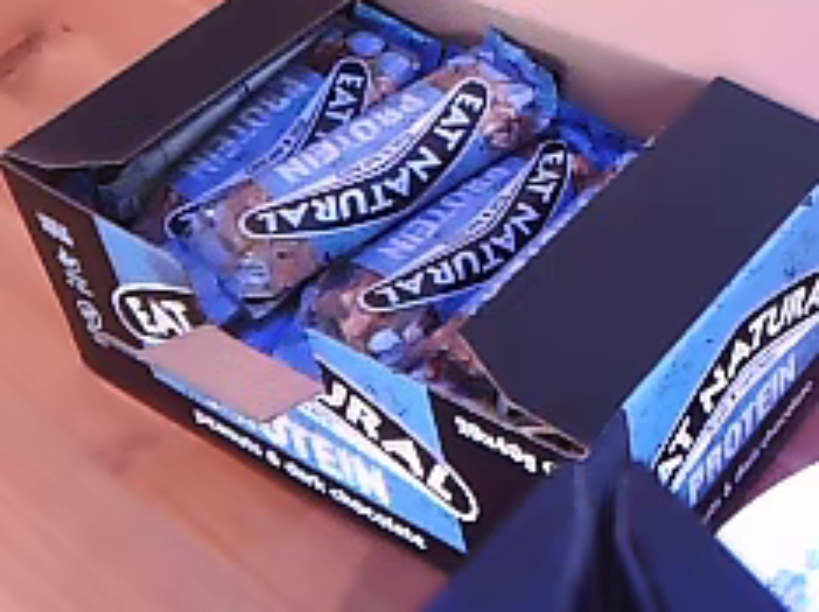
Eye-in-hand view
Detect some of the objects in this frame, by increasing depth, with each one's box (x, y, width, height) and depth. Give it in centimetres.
blue snack bar: [304, 108, 333, 259]; 48.2 cm
blue snack bar: [172, 31, 388, 277]; 48.4 cm

